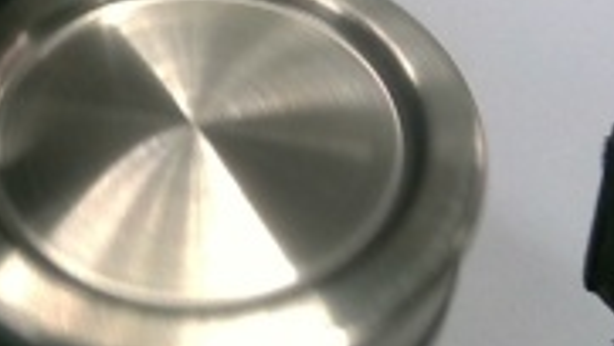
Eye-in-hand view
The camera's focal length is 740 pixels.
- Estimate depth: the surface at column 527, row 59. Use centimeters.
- ~34.4 cm
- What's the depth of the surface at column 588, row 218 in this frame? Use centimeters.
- ~29.3 cm
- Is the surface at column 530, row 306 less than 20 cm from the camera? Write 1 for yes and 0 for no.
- 0
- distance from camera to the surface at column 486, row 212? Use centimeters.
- ~29.2 cm
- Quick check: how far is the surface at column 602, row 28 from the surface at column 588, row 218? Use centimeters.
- ~11.1 cm
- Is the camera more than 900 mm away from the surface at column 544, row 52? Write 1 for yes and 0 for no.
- 0
